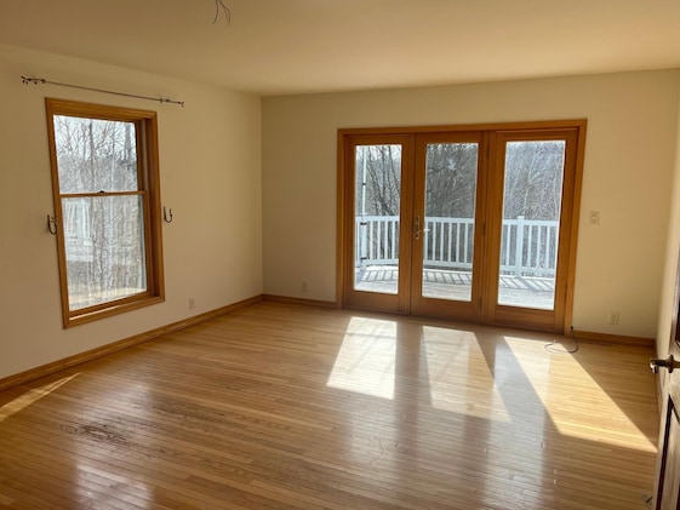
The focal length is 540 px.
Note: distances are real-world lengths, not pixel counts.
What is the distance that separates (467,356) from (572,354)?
3.07 feet

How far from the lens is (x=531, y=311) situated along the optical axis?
5371 millimetres

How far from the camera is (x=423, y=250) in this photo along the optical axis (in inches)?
228

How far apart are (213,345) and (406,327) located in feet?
6.33

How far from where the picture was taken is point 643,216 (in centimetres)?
483

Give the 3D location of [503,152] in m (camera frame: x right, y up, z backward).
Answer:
(1.58, 1.00, -5.31)

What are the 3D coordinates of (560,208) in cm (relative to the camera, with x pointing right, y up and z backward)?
(206, 43, -514)

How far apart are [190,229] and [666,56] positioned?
4.29 metres

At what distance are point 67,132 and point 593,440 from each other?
426 centimetres

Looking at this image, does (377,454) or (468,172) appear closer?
(377,454)

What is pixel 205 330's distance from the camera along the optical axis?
5320mm

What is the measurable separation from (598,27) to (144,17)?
2639 millimetres

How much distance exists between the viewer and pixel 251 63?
429 centimetres

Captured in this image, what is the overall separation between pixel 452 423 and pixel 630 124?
3.18 m

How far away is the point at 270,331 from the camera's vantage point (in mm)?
5300

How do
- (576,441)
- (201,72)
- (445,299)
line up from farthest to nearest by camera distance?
(445,299) > (201,72) > (576,441)

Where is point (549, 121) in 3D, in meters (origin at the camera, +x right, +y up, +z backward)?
(1.92, 1.22, -5.04)

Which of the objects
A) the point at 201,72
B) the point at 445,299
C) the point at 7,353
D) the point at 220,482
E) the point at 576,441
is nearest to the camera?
the point at 220,482

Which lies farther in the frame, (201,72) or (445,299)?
(445,299)

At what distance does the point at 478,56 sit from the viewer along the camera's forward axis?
405cm

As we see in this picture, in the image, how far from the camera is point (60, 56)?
3.97 meters

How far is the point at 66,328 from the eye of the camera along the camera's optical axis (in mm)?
4157

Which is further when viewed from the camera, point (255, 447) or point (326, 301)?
point (326, 301)
